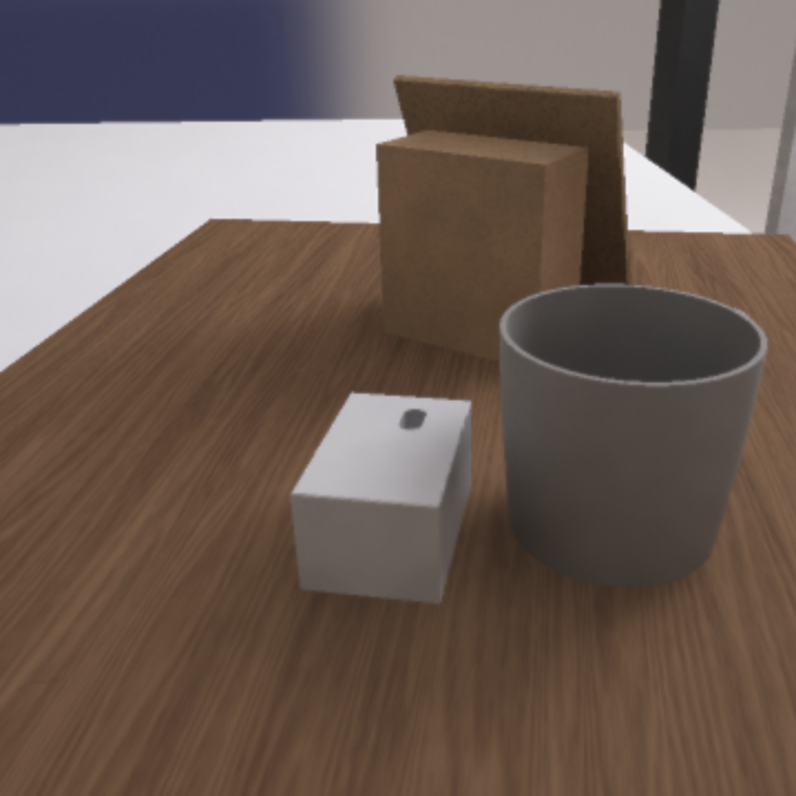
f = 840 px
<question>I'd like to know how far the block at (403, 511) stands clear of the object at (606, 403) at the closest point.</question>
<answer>1.2 cm</answer>
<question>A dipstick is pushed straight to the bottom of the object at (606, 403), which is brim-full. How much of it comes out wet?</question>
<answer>6.5 cm</answer>
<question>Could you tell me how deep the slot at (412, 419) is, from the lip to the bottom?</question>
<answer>0.7 cm</answer>
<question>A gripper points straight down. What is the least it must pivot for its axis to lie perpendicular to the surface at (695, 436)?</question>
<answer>87 deg</answer>
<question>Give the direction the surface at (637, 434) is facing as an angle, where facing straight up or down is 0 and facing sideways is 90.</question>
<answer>88 deg</answer>
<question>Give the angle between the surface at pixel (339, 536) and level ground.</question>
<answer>90 deg</answer>
